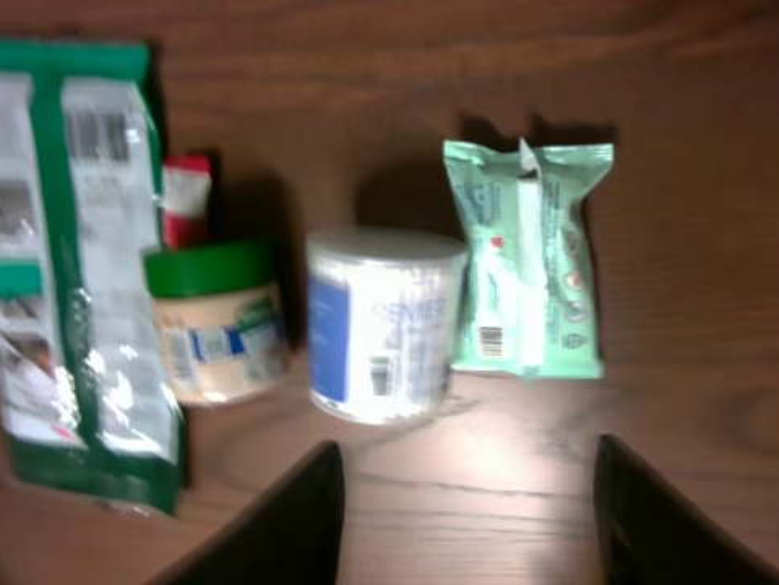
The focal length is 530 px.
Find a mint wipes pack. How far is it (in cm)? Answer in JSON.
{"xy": [526, 335], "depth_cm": 28.1}
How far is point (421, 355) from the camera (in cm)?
24.9
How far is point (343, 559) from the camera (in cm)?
36.4
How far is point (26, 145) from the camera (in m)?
0.306
